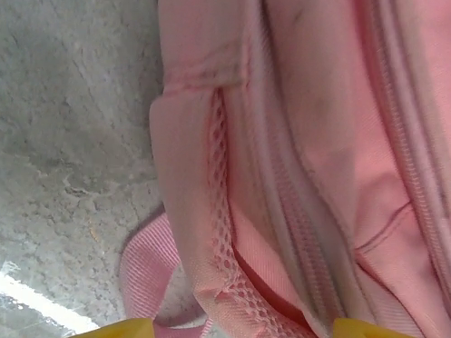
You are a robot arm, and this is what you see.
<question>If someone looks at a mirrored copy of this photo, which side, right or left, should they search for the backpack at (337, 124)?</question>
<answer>Left.</answer>
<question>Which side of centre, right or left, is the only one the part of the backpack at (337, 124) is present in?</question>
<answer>Right.</answer>
